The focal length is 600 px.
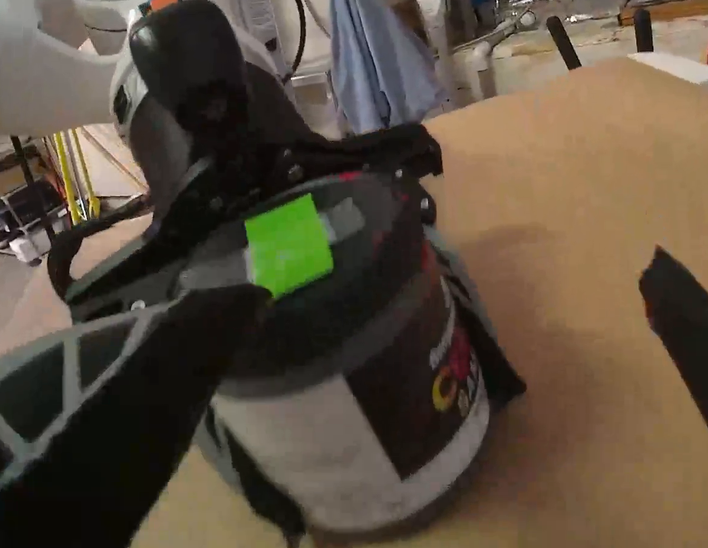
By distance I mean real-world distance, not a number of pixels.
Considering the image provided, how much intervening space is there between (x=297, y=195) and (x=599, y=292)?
123mm

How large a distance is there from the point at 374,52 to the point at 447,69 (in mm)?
318

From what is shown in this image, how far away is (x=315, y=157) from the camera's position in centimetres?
23.6

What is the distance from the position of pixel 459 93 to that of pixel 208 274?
1367 mm

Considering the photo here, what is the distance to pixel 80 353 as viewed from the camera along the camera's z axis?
91 mm

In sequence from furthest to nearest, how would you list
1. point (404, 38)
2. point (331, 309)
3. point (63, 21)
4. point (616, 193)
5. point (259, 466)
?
point (404, 38), point (63, 21), point (616, 193), point (259, 466), point (331, 309)

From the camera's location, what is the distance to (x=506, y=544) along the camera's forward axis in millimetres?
161

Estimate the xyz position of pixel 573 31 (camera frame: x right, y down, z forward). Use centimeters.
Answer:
(49.2, -54.3, 121.9)

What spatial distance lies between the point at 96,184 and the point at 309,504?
269.9 centimetres

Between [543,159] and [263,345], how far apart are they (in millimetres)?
233

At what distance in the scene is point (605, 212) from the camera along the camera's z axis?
264 mm

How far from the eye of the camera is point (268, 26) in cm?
129.5

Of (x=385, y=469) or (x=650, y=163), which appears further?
(x=650, y=163)

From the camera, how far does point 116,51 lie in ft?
0.97

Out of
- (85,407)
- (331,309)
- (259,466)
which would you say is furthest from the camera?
(259,466)

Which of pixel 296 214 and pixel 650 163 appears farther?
pixel 650 163

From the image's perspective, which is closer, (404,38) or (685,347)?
(685,347)

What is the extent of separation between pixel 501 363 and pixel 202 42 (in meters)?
0.15

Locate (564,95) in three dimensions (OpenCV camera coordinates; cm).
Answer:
(14.9, -12.4, 39.3)

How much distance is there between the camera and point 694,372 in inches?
3.53

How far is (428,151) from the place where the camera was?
0.868ft

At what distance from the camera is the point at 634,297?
214 mm

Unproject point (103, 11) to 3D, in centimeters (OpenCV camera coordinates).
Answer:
(-12.6, -12.4, 27.7)
